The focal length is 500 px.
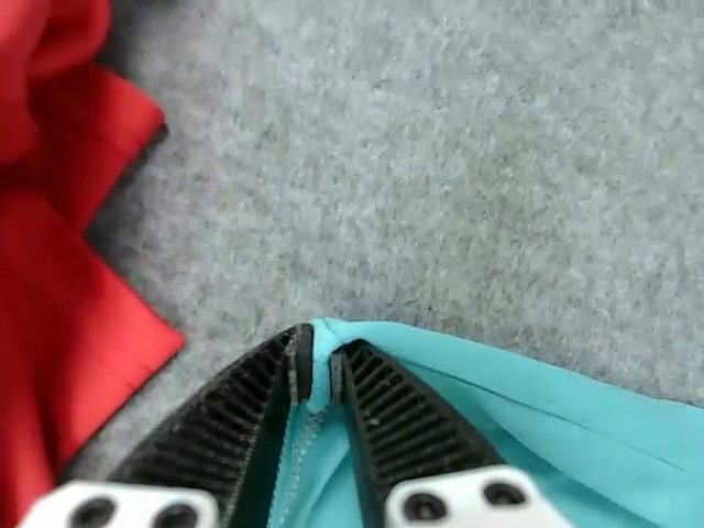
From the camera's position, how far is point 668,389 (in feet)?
0.570

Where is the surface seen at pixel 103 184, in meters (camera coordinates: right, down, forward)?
(-0.066, -0.021, 0.143)

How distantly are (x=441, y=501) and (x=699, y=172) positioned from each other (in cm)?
18.1

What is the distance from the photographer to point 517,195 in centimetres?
17.4

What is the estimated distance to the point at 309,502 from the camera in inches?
5.29

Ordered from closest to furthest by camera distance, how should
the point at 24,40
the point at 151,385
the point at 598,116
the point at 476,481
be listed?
1. the point at 476,481
2. the point at 24,40
3. the point at 151,385
4. the point at 598,116

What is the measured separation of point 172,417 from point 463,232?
0.362 ft

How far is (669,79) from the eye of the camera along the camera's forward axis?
193 mm

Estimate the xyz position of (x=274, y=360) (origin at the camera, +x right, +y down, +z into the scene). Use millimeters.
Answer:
(-15, 24, 117)

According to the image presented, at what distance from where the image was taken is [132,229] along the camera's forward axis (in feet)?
0.487

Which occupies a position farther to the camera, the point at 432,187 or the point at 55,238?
the point at 432,187

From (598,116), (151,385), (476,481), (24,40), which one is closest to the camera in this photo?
(476,481)

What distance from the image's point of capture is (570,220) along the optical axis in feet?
0.577

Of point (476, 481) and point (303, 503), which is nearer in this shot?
point (476, 481)

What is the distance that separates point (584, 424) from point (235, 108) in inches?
5.61

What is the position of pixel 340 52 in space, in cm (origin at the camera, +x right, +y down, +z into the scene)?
(0.1, -6.9, 16.9)

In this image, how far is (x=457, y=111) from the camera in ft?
0.569

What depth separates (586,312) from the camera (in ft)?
0.565

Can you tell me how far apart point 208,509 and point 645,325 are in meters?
0.164

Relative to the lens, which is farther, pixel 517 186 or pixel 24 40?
pixel 517 186

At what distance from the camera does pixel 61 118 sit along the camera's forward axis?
14.0 centimetres

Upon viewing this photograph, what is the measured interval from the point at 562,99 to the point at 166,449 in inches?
6.78

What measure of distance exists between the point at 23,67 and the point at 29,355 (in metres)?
0.072
